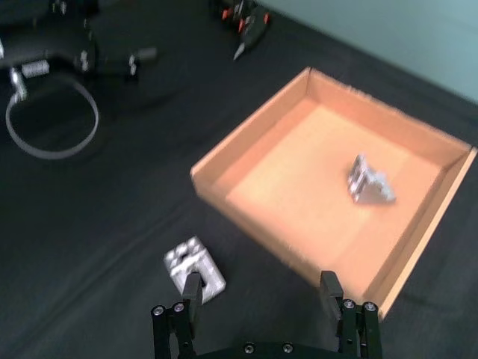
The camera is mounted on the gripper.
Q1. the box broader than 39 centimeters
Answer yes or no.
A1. no

